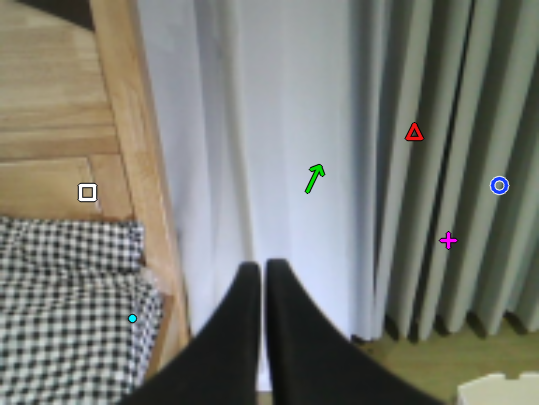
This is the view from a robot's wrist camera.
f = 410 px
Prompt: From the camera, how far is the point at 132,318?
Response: About 71.7 centimetres.

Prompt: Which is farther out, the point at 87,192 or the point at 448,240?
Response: The point at 448,240.

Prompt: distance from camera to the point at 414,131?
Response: About 104.4 centimetres.

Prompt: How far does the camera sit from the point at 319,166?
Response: About 94.9 centimetres.

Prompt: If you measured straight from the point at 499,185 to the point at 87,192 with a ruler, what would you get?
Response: About 98.0 centimetres.

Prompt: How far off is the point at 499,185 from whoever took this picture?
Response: About 107.5 centimetres.

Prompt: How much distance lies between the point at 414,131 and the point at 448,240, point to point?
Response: About 31.1 centimetres.

